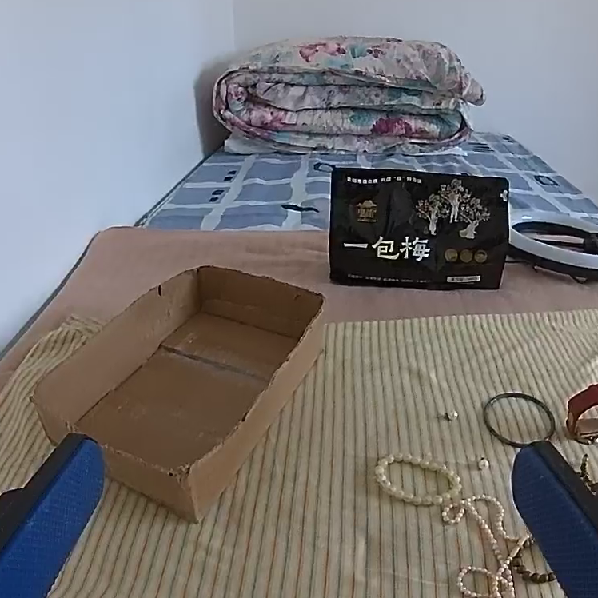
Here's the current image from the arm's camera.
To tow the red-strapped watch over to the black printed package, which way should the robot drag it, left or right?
left
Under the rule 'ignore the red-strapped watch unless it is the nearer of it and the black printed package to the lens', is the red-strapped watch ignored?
no
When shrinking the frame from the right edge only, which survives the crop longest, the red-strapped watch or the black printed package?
the black printed package
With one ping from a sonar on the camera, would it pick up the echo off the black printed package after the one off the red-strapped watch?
yes
